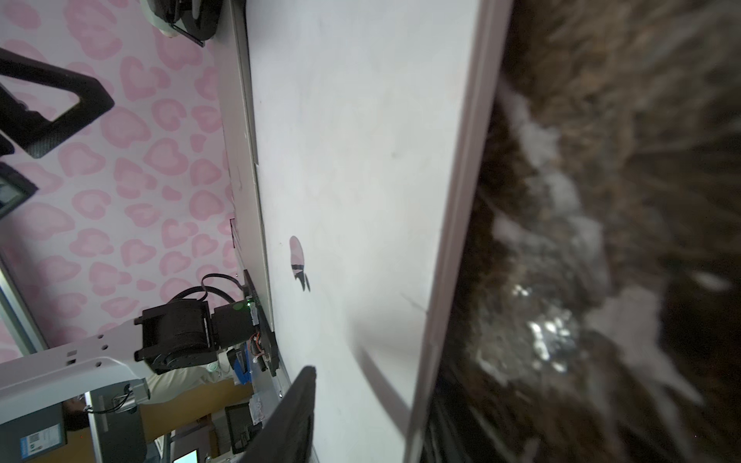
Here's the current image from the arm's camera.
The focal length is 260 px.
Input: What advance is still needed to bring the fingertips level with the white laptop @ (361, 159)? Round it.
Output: 2 cm.
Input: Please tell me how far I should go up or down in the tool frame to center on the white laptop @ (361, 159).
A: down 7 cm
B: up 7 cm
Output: B
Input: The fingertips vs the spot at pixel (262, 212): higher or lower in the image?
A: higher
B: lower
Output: B
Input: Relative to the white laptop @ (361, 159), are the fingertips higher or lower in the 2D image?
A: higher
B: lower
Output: B
